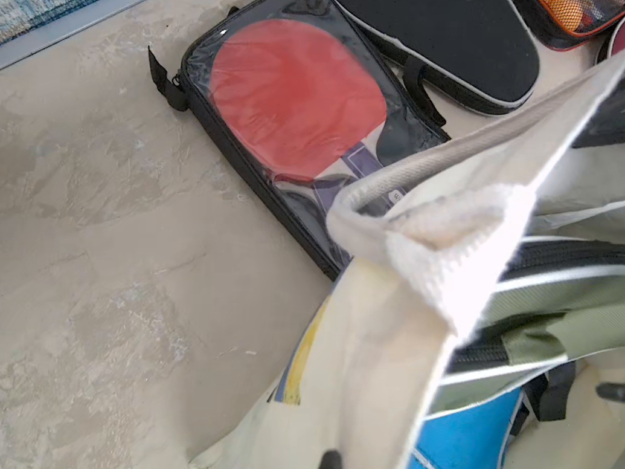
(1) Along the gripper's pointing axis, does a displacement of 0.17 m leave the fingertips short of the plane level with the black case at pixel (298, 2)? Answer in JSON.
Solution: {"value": true}
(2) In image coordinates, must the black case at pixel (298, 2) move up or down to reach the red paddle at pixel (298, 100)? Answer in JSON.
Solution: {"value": "down"}
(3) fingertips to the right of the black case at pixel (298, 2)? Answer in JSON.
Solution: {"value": true}
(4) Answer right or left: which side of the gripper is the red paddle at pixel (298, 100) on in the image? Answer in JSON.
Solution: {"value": "left"}
